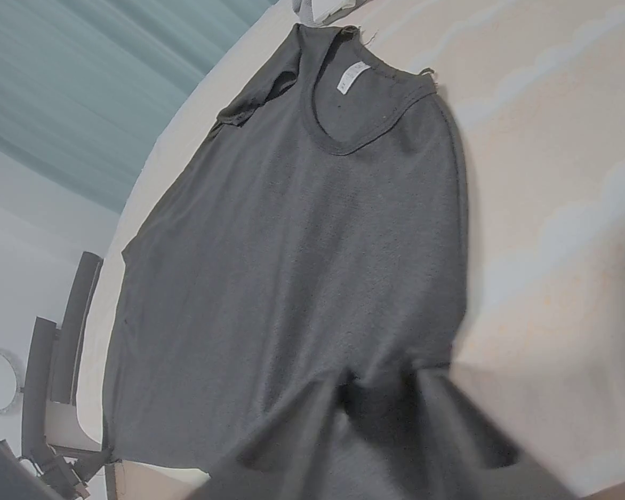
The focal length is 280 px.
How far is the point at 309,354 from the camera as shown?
148mm

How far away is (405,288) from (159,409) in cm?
30.9

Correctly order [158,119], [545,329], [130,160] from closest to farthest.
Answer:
1. [545,329]
2. [158,119]
3. [130,160]

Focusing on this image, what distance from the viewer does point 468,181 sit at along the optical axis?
0.337 ft

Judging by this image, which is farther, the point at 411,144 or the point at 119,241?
the point at 119,241

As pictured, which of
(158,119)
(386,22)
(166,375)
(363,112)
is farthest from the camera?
(158,119)

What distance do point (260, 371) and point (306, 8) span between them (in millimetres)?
452

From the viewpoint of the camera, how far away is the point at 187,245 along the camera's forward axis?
1.043ft

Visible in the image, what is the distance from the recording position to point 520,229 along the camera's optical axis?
82 mm

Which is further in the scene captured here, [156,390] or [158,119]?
[158,119]

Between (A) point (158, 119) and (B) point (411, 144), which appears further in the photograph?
(A) point (158, 119)

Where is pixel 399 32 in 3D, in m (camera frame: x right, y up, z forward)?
(0.065, 0.182, 0.183)

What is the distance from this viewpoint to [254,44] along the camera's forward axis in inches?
24.57

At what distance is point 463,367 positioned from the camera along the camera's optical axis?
0.275 ft

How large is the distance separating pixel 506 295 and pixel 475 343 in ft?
0.066

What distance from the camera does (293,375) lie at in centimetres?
15.3

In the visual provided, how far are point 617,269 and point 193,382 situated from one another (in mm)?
299

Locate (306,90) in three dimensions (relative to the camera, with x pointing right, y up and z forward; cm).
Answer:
(-1.0, 14.4, 23.1)

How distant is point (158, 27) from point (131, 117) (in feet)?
2.143

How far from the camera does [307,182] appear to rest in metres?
0.180

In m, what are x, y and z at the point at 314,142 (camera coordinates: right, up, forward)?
(0.000, 0.078, 0.195)

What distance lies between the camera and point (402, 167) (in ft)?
0.430

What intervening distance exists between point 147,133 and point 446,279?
2.231 m
